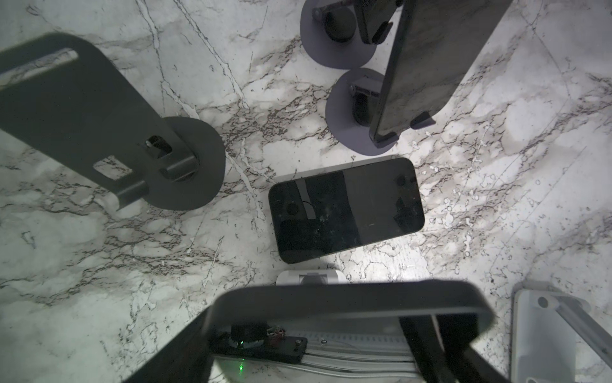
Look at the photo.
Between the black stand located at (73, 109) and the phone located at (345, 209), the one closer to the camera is the black stand.
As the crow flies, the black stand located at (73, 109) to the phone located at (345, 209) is 19 cm.
